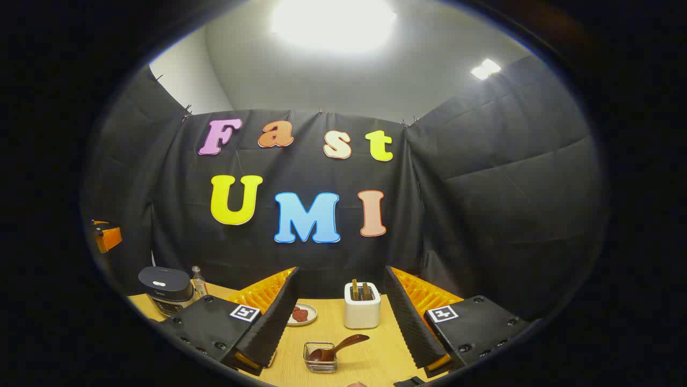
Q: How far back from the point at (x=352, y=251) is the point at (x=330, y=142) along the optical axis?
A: 143 mm
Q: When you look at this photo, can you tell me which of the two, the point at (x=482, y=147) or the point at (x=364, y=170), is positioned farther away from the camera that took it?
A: The point at (x=364, y=170)
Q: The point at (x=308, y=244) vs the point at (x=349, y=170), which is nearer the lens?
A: The point at (x=308, y=244)
